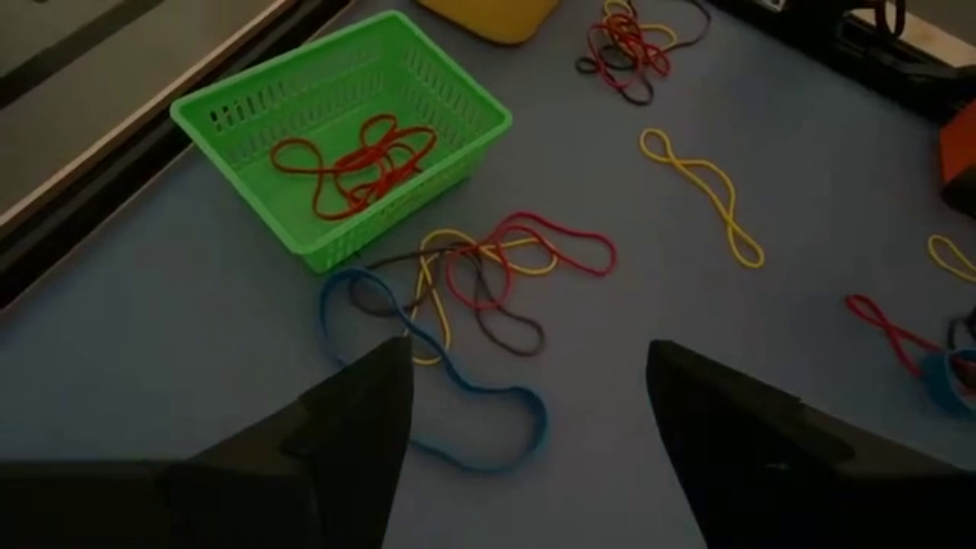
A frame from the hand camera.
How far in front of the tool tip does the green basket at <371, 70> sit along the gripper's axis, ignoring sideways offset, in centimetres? 25.9 cm
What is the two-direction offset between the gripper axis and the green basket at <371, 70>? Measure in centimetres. left by 9.1 cm, then up by 7.4 cm
